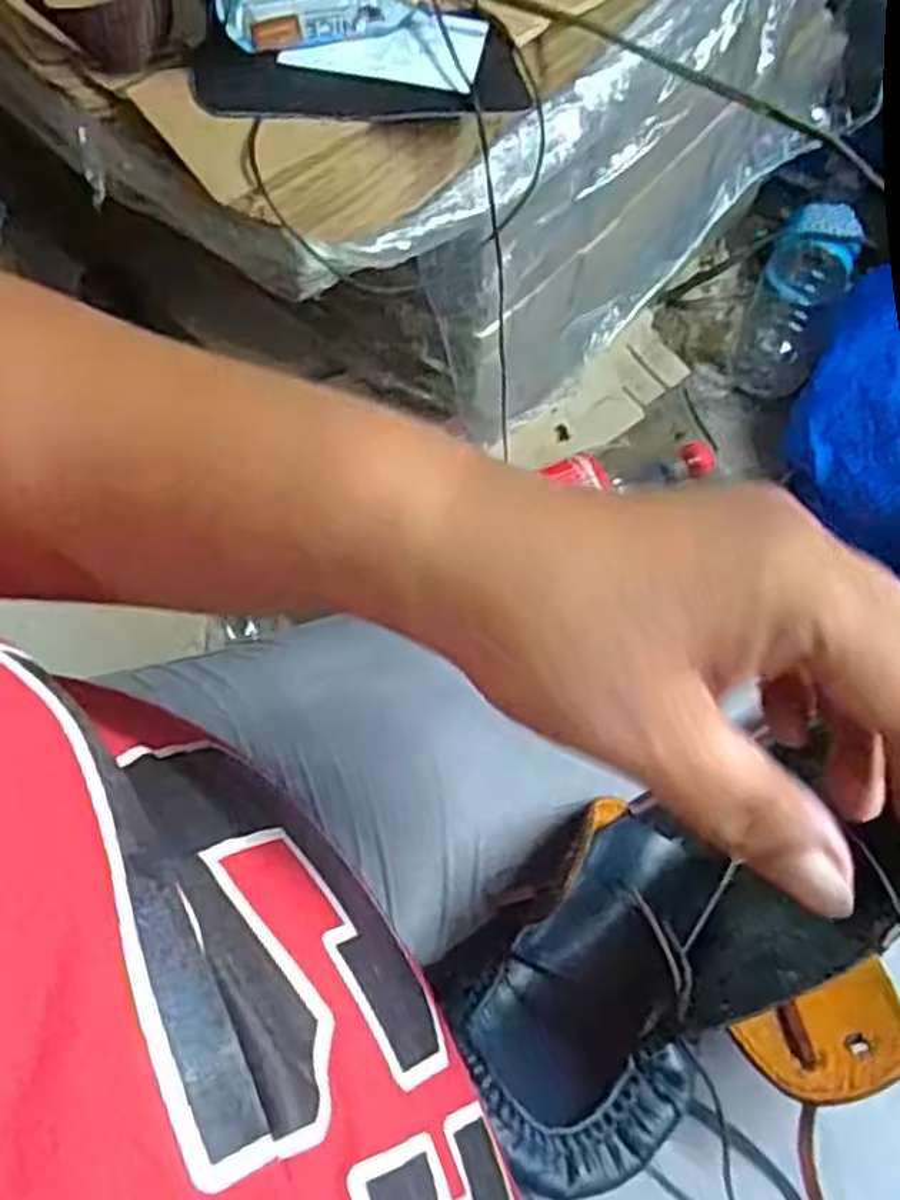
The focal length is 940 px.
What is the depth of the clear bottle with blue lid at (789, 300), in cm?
89.3
